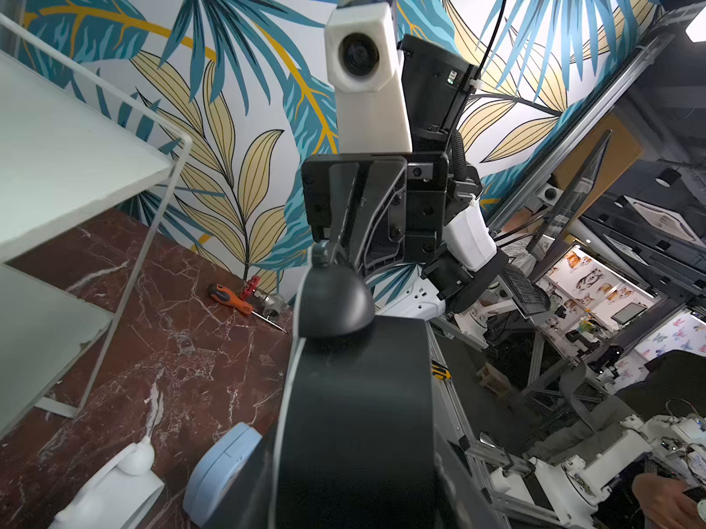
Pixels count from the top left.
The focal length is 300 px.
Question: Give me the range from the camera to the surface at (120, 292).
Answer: About 509 mm

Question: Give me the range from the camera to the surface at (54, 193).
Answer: About 146 mm

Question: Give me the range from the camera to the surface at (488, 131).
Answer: About 664 mm

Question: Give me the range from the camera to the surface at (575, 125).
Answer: About 655 mm

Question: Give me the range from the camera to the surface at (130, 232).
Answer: About 623 mm

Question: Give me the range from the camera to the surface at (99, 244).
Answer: About 555 mm

